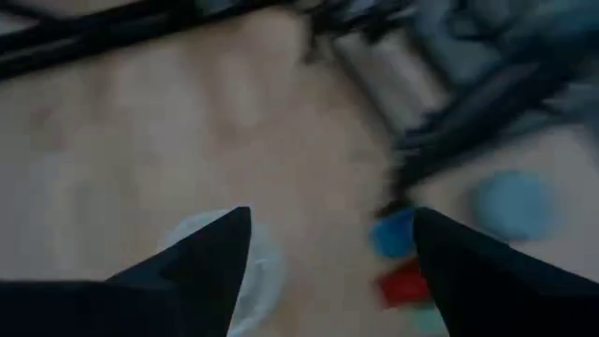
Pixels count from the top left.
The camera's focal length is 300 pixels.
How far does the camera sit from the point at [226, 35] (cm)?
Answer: ~56 cm.
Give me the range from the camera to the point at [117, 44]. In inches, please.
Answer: ~21 in.
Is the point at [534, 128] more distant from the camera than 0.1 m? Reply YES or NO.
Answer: YES.
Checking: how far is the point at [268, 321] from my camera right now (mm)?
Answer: ~379 mm.
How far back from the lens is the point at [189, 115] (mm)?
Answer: ~491 mm.
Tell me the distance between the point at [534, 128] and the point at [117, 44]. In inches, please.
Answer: ~25 in.
